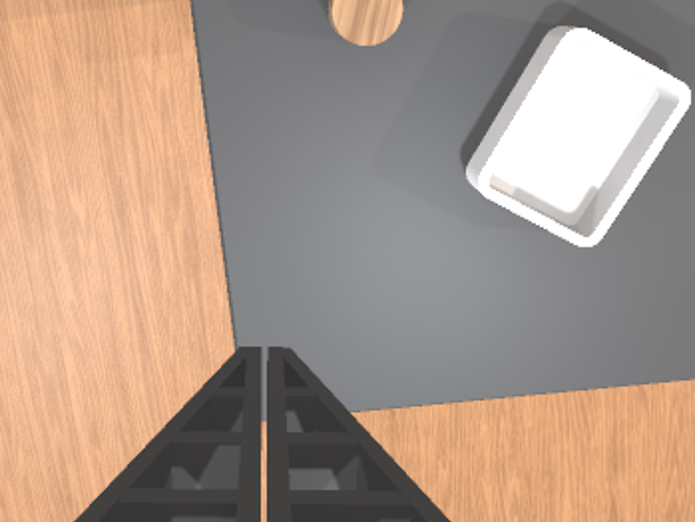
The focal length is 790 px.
As the crow flies, the cylinder located at (365,8) to the tray located at (576,134) is 0.133 meters.
From the viewpoint of this photo, the tray located at (576,134) is 0.424 meters away.
The depth of point (30,24) exceeds that of the cylinder located at (365,8) by 0.876 meters.
Point (212,30) appears at a camera distance of 0.390 meters.
The estimated depth of point (445,285) from the camera is 0.448 meters.
The nearer to the camera, of point (76,293) and point (666,315), is point (666,315).
The estimated depth of point (323,341) from the camera is 0.452 meters.
The distance separating point (76,293) and point (30,24) is roughly 0.485 meters.
